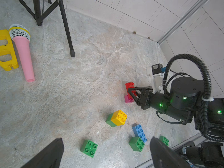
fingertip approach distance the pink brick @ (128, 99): 268 millimetres
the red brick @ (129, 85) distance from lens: 415 millimetres
